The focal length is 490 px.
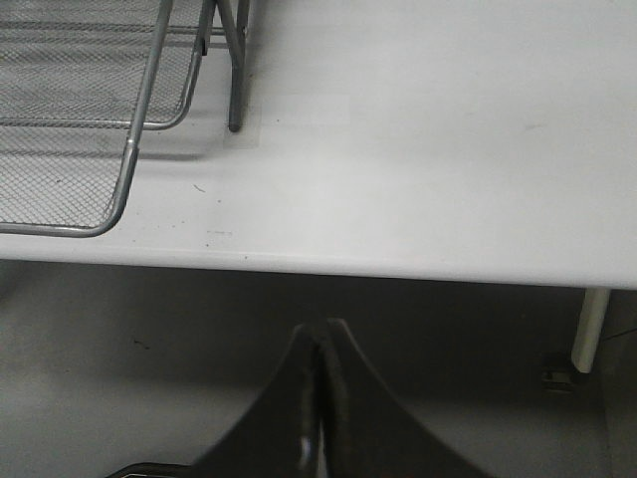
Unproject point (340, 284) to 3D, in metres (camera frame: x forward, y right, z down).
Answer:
(1.002, 0.052, 0.116)

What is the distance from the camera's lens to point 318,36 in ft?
1.458

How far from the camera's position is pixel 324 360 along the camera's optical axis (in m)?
0.092

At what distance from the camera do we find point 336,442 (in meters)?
0.068

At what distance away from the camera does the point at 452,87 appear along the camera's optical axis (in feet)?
1.362

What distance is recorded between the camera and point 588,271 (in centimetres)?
35.1

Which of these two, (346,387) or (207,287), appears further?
(207,287)

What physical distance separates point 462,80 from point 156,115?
25.2 centimetres

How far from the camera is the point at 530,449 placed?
93.8cm

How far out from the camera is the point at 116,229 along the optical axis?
38.8cm

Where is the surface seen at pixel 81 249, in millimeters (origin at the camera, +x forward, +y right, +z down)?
(385, -183, 17)

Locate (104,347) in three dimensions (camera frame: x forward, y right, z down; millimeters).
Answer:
(1109, -474, 268)

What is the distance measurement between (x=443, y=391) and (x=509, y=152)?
2.362 feet

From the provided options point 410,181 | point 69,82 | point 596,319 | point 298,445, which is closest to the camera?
point 298,445

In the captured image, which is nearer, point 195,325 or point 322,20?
point 322,20

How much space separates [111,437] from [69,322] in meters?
0.281

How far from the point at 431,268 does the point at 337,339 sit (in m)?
0.271

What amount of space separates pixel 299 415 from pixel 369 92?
14.83 inches

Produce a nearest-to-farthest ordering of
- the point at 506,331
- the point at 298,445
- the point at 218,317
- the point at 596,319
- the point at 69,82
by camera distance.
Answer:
the point at 298,445 < the point at 69,82 < the point at 596,319 < the point at 506,331 < the point at 218,317

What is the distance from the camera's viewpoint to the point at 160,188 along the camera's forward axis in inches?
15.66

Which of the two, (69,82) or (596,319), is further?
(596,319)

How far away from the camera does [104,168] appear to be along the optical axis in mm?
408

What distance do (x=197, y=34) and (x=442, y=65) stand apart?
206 millimetres
